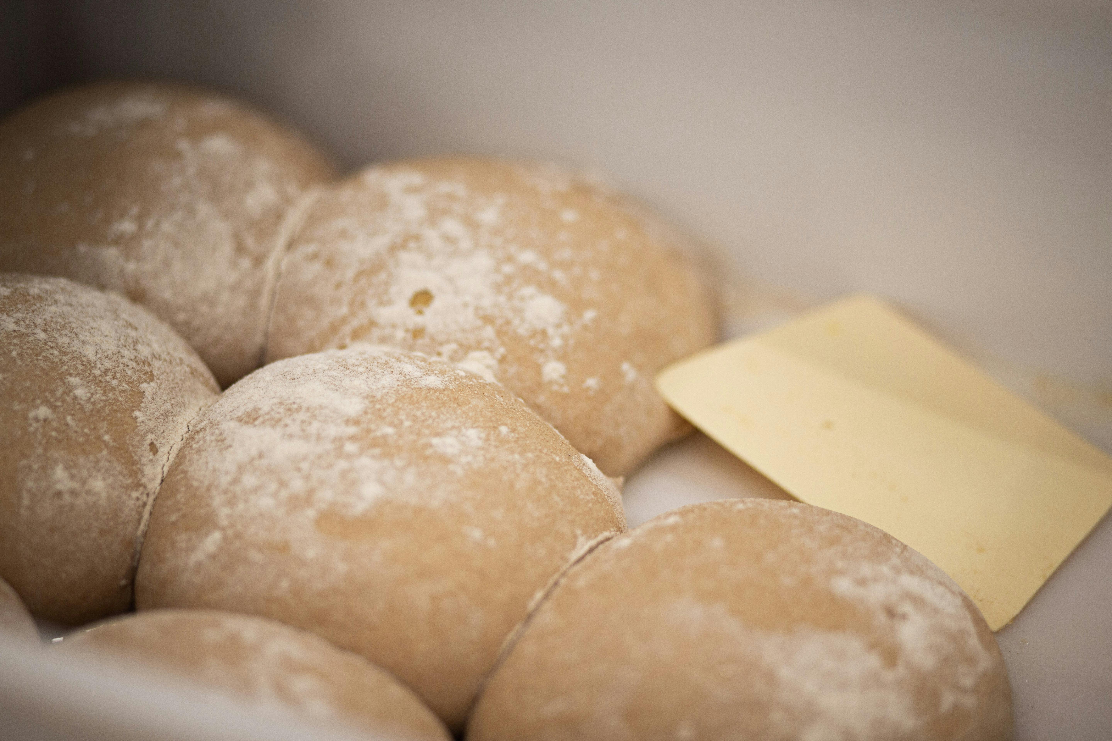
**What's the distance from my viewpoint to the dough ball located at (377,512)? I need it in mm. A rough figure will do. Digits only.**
244

